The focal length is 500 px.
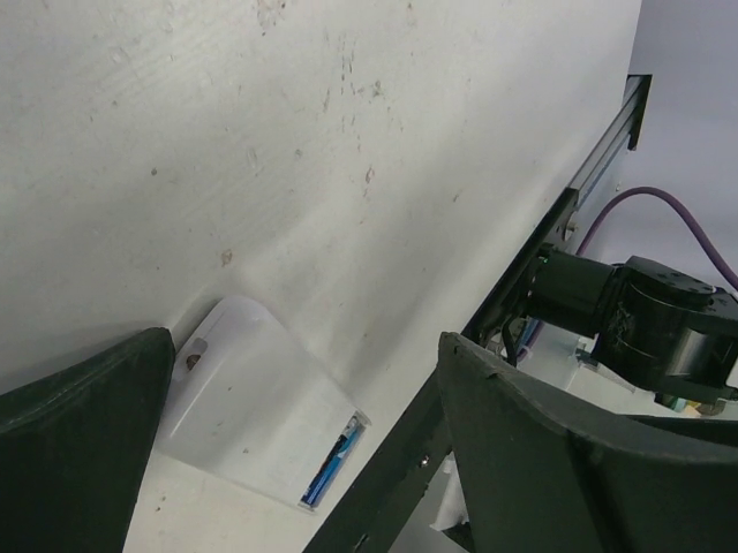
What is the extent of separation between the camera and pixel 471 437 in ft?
0.39

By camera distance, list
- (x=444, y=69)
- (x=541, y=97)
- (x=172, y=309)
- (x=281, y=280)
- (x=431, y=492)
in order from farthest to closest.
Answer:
(x=431, y=492)
(x=541, y=97)
(x=444, y=69)
(x=281, y=280)
(x=172, y=309)

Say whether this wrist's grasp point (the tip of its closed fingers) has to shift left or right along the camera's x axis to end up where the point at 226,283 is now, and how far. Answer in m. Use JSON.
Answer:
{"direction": "left", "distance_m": 0.027}

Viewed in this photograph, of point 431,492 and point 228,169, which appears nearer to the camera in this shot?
point 228,169

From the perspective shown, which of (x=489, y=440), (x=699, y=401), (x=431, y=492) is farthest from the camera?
(x=431, y=492)

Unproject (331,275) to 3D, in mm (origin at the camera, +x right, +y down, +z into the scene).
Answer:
(-16, 0, 211)

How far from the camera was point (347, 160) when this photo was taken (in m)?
0.20

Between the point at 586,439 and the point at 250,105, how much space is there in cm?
12.4

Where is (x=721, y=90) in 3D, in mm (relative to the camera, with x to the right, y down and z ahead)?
(366, -194, 558)

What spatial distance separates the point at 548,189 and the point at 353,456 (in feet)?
0.89

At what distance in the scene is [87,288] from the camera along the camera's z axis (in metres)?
0.12

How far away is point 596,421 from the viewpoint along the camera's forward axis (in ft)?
0.28

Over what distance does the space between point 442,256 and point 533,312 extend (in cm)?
17.3

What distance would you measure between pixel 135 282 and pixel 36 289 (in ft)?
0.09

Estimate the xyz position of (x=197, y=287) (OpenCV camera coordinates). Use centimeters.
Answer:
(-5.4, 0.3, 15.2)

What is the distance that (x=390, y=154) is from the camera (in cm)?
21.8

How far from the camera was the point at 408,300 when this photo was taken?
279 mm

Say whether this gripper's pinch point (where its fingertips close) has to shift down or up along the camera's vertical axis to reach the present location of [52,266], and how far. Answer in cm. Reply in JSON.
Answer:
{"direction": "up", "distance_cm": 2.1}

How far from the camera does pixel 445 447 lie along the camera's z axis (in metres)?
0.42

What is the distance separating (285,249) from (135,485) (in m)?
0.09

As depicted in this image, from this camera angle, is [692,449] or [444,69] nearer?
[692,449]

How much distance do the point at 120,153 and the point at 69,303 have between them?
4.0 centimetres

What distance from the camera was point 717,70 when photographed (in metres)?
0.55

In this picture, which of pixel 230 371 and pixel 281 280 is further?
pixel 281 280

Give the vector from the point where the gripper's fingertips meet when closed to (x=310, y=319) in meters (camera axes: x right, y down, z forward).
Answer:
(-0.004, -0.001, 0.060)

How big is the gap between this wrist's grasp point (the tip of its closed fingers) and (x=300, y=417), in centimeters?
6.0

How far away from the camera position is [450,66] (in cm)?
23.6
